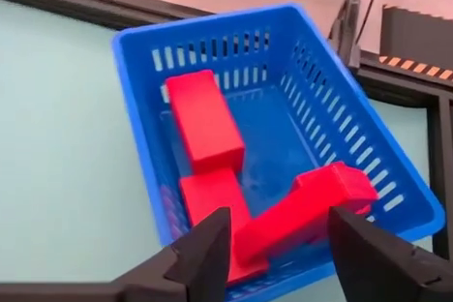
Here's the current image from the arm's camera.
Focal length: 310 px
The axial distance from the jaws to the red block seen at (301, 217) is 0.9 centimetres.
